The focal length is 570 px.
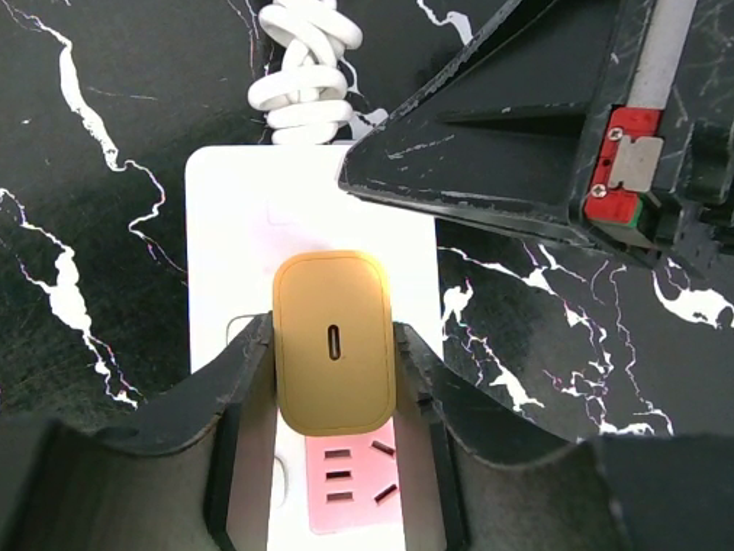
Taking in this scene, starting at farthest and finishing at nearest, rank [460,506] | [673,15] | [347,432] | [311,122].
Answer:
[311,122] > [347,432] > [673,15] > [460,506]

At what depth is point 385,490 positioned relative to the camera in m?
0.17

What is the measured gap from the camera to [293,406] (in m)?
0.13

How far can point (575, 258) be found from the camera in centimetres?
22.3

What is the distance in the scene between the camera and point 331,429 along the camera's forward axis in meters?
0.13

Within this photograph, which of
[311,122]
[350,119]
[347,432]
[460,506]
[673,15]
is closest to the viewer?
[460,506]

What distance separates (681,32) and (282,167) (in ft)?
0.37

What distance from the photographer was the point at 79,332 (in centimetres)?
18.8

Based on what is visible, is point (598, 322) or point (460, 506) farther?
point (598, 322)

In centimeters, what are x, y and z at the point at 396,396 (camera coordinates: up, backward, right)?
(-2.9, -13.8, 0.7)

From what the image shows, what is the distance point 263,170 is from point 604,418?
158mm

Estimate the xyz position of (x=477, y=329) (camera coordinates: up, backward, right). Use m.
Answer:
(-0.020, -0.214, 0.041)

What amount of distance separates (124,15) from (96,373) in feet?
0.42

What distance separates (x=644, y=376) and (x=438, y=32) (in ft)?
0.52

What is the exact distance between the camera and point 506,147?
13.8 cm

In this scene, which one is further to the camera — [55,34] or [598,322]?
[598,322]

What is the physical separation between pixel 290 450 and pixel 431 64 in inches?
5.94

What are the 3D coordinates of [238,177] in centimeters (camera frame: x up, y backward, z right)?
(3.0, -17.2, -3.9)

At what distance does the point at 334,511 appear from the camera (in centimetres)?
16.3

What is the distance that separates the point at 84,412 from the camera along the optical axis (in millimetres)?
186

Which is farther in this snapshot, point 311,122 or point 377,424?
point 311,122

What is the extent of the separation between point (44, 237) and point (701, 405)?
0.836 ft

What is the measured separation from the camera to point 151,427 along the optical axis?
0.249ft
